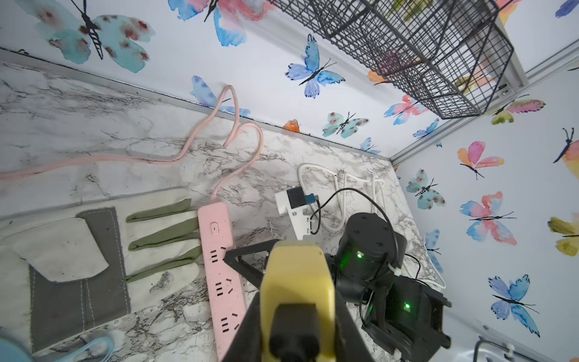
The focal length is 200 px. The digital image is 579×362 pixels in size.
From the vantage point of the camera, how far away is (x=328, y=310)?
0.067 metres

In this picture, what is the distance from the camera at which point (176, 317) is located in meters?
0.265

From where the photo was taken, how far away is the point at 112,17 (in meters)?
0.284

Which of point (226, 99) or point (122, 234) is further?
point (226, 99)

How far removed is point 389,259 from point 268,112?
0.411 meters

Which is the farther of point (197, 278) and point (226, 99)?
point (226, 99)

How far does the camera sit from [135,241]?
0.267m

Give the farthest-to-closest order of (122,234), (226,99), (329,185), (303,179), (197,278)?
(329,185) → (303,179) → (226,99) → (197,278) → (122,234)

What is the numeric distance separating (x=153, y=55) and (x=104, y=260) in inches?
11.86

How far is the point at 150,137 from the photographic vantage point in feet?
1.110

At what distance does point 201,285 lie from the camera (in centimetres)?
29.4

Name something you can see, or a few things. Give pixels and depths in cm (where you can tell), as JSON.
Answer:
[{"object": "work glove", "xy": [94, 251], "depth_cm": 24.1}, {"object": "yellow charger block", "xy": [297, 275]}]

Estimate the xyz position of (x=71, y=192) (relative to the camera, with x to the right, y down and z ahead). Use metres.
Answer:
(-0.279, 0.010, 0.256)

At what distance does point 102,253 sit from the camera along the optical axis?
0.244 m

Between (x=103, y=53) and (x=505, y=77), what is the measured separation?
2.951 feet

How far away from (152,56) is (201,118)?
0.115 meters

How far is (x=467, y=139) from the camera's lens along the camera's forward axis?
68.4 centimetres

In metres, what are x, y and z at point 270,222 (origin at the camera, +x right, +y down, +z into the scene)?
(-0.042, 0.070, 0.401)
